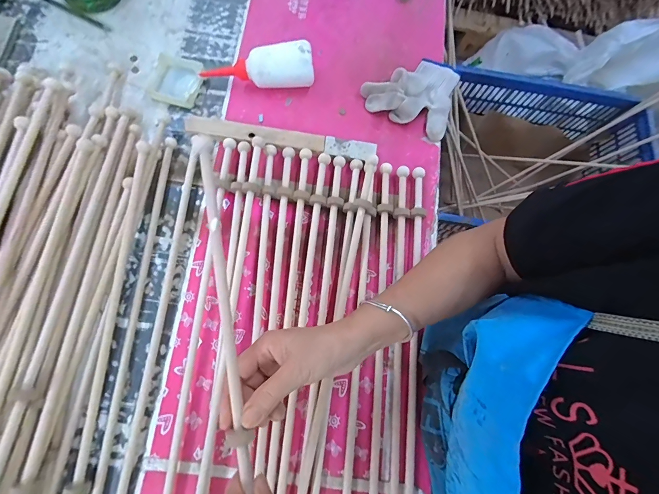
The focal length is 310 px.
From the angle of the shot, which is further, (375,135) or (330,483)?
(375,135)

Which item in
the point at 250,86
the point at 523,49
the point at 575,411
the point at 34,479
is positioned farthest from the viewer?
the point at 523,49

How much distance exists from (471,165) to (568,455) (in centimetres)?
103.3

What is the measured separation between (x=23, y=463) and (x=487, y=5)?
172.7 cm

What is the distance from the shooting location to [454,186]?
1034 millimetres

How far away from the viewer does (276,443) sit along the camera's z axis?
0.392 m

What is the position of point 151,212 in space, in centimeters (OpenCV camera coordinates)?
(-26.1, -5.0, 45.2)

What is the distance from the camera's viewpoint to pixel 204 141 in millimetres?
301

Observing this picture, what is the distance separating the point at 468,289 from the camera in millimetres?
344

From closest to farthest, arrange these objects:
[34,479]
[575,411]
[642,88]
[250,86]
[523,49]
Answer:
1. [575,411]
2. [34,479]
3. [250,86]
4. [642,88]
5. [523,49]

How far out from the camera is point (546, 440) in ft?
0.709

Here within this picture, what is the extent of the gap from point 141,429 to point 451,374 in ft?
1.265

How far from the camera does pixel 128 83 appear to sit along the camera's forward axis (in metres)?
0.498

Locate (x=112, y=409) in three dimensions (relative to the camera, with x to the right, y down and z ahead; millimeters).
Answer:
(-273, 205, 390)

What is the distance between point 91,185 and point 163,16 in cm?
33.2

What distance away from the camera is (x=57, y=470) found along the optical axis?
1.176 feet

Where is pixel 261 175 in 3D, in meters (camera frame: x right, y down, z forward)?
(-0.105, -0.110, 0.477)

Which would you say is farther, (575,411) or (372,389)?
(372,389)

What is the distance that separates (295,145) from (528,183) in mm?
928

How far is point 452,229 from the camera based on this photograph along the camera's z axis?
0.832 m

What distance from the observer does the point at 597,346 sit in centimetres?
19.1

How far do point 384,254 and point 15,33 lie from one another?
0.687 m

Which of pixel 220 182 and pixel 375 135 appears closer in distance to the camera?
pixel 220 182
